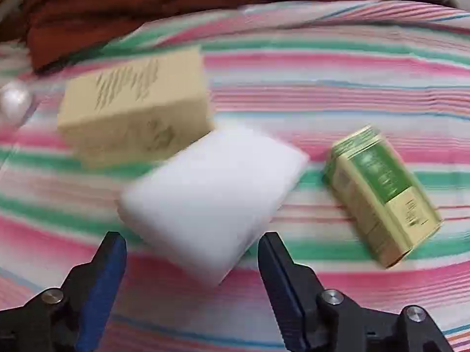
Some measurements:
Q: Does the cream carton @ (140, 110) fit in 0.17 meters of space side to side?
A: yes
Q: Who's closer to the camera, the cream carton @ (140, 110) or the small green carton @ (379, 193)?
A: the small green carton
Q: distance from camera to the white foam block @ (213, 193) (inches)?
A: ~4.8 inches
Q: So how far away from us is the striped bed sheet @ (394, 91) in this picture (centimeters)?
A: ~18.9 centimeters
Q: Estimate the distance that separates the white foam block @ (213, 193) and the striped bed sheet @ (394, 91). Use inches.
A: ~6.9 inches
